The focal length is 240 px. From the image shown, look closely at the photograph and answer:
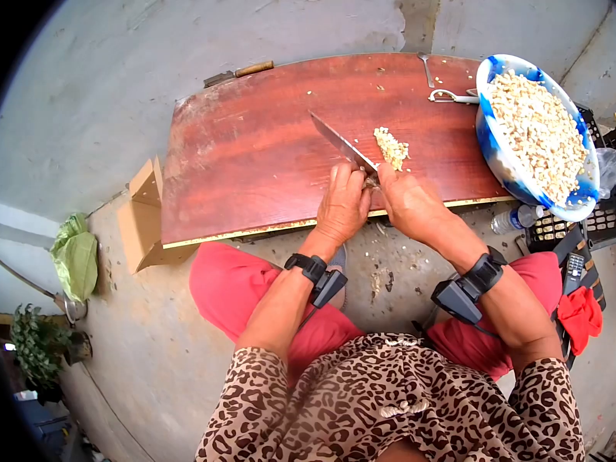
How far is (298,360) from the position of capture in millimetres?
347

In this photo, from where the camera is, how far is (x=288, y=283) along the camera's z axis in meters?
0.331

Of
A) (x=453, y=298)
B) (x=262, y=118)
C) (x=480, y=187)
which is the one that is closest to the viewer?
(x=453, y=298)

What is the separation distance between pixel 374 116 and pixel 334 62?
0.187 meters

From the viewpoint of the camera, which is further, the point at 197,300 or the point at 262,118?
the point at 262,118

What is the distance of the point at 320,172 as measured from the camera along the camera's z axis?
0.427 m

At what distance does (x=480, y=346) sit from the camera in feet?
0.868

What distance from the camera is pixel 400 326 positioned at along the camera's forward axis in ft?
1.975

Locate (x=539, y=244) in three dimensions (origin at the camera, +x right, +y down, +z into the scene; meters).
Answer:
(0.775, 0.038, 0.512)

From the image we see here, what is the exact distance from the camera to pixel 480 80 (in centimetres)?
26.6

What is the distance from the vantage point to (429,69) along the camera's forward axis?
410 mm

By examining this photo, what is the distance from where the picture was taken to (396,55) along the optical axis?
429 millimetres

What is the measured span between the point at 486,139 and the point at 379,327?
0.554 m

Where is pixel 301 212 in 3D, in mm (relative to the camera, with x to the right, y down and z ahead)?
(-11, -33, 424)

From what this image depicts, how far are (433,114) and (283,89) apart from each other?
0.330 meters

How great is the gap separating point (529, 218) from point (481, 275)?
0.480m

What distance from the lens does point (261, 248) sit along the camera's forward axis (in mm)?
738

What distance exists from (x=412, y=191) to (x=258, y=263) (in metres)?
0.243

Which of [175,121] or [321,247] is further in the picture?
[175,121]

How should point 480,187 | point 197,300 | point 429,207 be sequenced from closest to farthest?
point 429,207
point 197,300
point 480,187

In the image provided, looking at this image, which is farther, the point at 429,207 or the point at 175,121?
the point at 175,121

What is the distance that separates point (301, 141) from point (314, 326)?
34.5cm

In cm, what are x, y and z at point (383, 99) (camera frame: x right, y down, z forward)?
(15.0, -27.7, 42.3)
